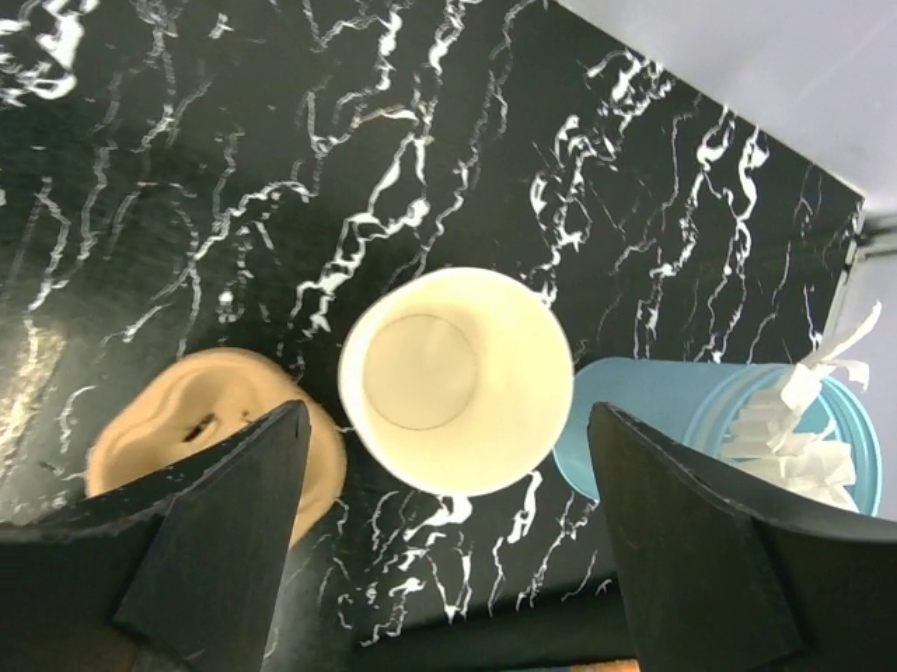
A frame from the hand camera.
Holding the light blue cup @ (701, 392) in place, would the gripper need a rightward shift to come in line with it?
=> Yes.
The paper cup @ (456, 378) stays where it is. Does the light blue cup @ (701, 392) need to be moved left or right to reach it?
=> Left.
